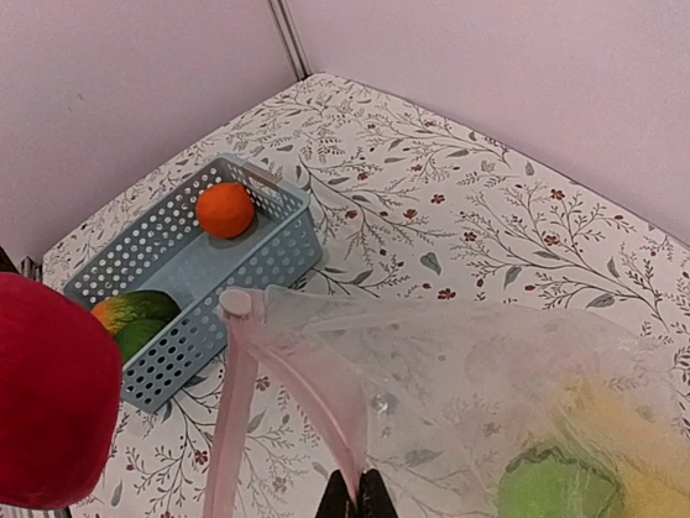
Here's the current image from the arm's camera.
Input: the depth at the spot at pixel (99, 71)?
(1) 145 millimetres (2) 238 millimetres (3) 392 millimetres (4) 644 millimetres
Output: (4)
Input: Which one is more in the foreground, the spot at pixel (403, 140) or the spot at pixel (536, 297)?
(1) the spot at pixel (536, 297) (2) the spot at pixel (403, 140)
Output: (1)
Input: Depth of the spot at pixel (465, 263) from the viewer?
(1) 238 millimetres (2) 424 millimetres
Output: (2)
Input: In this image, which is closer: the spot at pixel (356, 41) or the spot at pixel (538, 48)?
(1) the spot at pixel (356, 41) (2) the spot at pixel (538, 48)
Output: (2)
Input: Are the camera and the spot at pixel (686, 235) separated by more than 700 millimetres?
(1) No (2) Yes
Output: (1)
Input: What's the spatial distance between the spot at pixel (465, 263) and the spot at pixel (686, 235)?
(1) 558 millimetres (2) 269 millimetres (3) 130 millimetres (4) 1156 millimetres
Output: (2)
